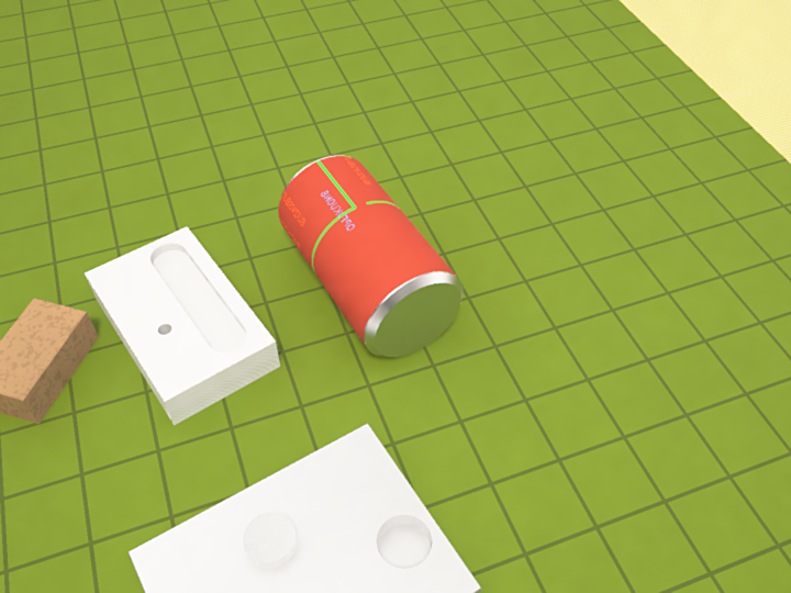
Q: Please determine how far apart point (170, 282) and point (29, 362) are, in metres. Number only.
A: 0.09
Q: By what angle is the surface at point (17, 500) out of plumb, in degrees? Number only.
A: 90
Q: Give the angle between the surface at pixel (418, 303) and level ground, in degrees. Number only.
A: 90
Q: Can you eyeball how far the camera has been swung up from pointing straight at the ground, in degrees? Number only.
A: 40
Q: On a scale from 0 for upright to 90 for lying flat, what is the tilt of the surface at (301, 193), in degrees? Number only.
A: 50
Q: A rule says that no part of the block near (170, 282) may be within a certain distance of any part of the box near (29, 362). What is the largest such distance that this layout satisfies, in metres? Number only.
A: 0.01
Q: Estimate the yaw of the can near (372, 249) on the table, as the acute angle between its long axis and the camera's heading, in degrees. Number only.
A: 31
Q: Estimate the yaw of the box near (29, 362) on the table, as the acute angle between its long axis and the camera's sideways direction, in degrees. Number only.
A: 73
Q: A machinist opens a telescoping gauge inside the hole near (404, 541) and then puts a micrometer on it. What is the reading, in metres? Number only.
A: 0.03
